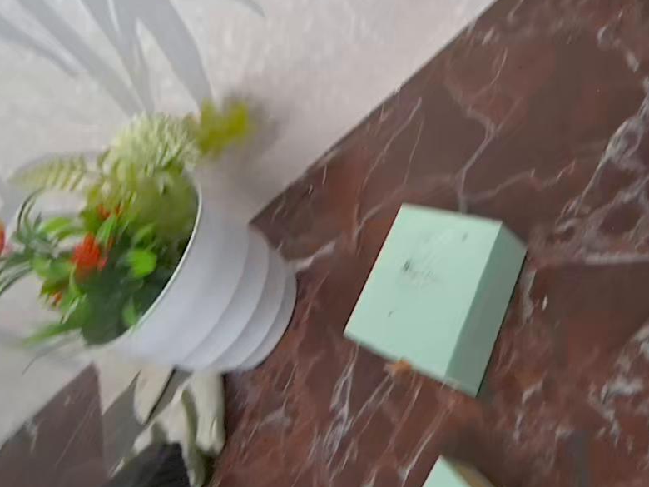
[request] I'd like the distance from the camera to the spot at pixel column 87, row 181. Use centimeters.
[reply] 42.5 centimetres.
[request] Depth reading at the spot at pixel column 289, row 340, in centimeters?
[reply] 49.3 centimetres.
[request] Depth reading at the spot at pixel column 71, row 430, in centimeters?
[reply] 68.0 centimetres.
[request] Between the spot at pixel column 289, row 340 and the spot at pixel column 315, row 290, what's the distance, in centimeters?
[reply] 4.2 centimetres.
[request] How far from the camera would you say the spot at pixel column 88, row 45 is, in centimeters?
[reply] 51.8 centimetres.
